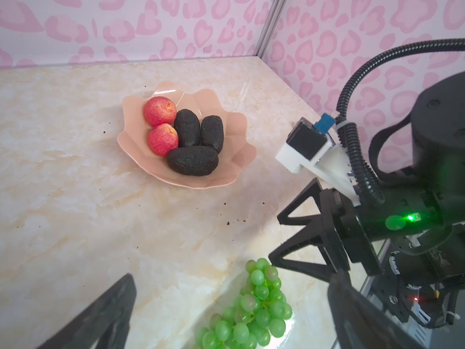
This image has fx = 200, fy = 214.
the fruit bowl at (201, 102) distance (gripper tips) - 40.7 cm
